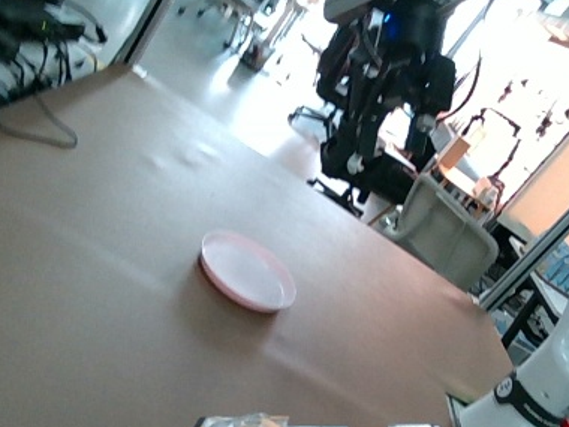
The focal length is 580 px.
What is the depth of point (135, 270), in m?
0.837
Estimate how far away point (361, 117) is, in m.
0.614
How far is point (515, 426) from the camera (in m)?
1.007
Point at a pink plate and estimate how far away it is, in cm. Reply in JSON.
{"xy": [246, 271], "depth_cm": 101.3}
